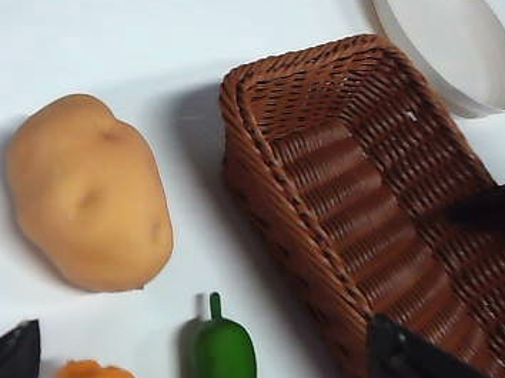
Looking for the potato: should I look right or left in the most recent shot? left
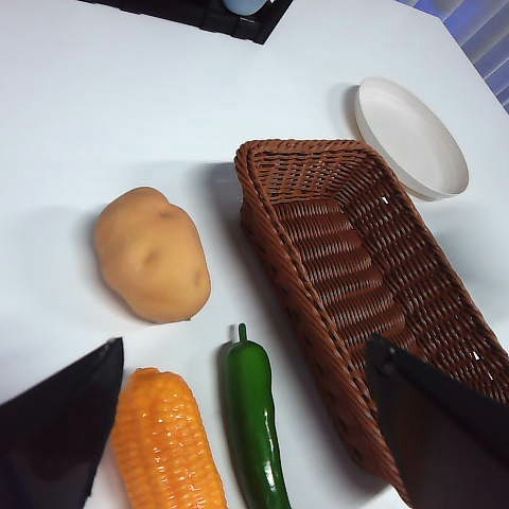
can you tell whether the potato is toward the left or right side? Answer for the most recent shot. left
